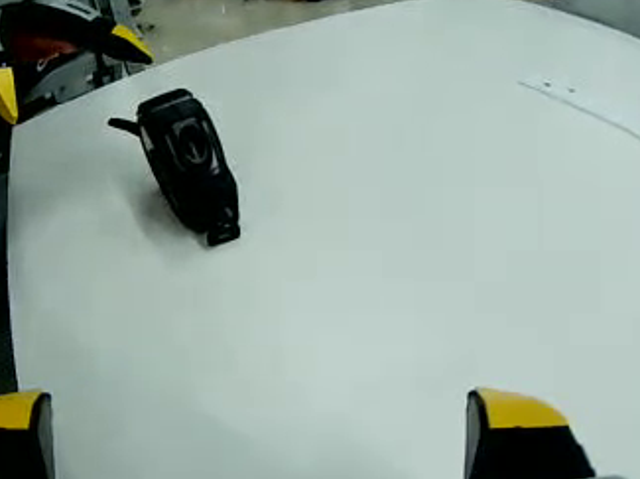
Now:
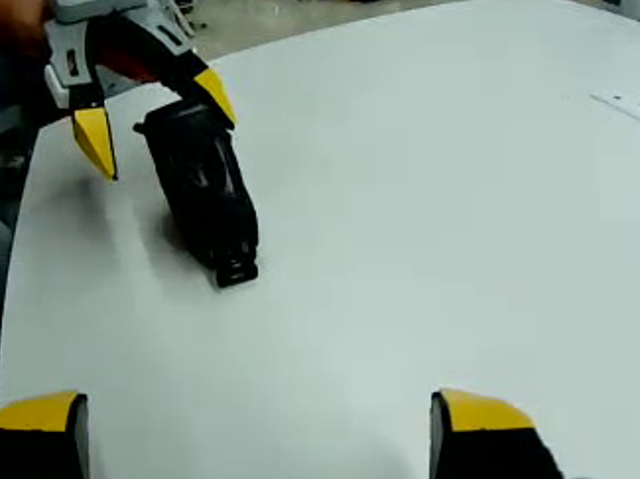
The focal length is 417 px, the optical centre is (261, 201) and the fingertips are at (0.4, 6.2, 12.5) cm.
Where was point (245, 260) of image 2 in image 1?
[230, 223]
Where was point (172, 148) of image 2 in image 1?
[167, 132]
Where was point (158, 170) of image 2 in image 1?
[148, 153]
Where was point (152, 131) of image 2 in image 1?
[147, 118]
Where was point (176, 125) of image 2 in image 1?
[168, 112]
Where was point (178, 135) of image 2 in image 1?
[172, 121]
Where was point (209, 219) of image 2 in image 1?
[196, 193]
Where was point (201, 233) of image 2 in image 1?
[190, 205]
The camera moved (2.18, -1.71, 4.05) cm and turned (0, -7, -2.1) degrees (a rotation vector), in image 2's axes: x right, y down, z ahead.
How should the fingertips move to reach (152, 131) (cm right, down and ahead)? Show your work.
In image 1: (147, 118)
Lens distortion: small
With the camera's turn undone = (147, 118) rotated by (0, 7, 2.1) degrees = (203, 117)
Parallax in x = 203 - 152 = 51 px
Pixels from centre = 203 - 261 = -58 px
Depth = (focal length · move right - pixels from centre · move ahead) / parallax = (417 · 2.18 - (-58) · 4.05) / 51 = (909.06 - (-234.9)) / 51 = 1143.96 / 51 = 22.4 cm
Right of the camera ≈ -6.1 cm
Down from the camera ≈ -3.9 cm
From the fingertips = (right, down, depth) - fingertips = (-6.1, -3.9, 22.4) - (0.4, 6.2, 12.5) = (-6.5, -10.1, 9.9) cm
Between the fingers? no
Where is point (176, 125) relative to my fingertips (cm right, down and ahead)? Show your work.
In image 1: (168, 112)
Lens distortion: small
With the camera's turn undone = (168, 112) rotated by (0, 7, 2.1) degrees = (224, 111)
Parallax in x = 224 - 176 = 48 px
Pixels from centre = 224 - 261 = -37 px
Depth = (focal length · move right - pixels from centre · move ahead) / parallax = (417 · 2.18 - (-37) · 4.05) / 48 = (909.06 - (-149.85)) / 48 = 1058.91 / 48 = 22.1 cm
Right of the camera ≈ -4.7 cm
Down from the camera ≈ -4.2 cm
From the fingertips = (right, down, depth) - fingertips = (-4.7, -4.2, 22.1) - (0.4, 6.2, 12.5) = (-5.1, -10.4, 9.6) cm
Between the fingers? no
